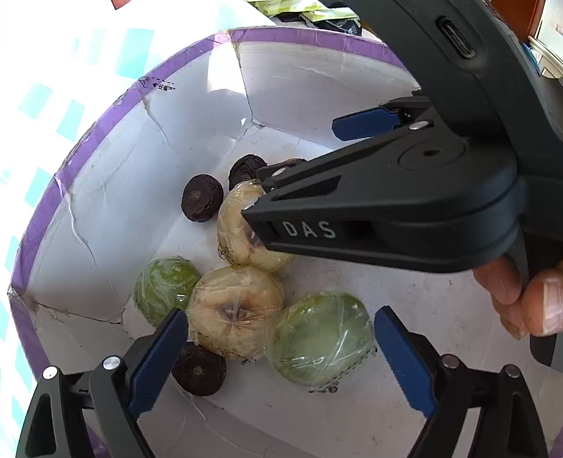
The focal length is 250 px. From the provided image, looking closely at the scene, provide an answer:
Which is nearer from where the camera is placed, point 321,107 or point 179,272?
point 179,272

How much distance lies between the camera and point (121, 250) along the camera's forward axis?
0.163 meters

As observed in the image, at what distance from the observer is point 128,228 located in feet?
0.539

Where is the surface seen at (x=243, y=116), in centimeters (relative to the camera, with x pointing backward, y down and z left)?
(-22.5, -11.0, 3.7)

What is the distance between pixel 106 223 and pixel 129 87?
0.310ft

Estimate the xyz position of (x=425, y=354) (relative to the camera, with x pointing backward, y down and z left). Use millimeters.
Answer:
(-69, 44, -51)

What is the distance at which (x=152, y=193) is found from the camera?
0.577 ft

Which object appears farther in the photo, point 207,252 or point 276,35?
point 207,252

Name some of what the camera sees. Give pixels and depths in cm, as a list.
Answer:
- wrapped green fruit [319, 337]: 11.7 cm
- wrapped pale fruit [233, 313]: 14.6 cm

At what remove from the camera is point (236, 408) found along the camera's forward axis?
14.2 cm

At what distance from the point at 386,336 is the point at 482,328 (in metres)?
0.136

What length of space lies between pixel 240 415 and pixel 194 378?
0.147 ft

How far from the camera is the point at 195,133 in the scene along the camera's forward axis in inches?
7.49

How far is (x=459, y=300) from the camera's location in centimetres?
15.9

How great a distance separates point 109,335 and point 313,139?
0.243 metres

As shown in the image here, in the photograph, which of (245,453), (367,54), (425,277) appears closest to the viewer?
(245,453)

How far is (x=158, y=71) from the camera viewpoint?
0.134 metres

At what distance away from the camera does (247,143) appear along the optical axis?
9.27 inches
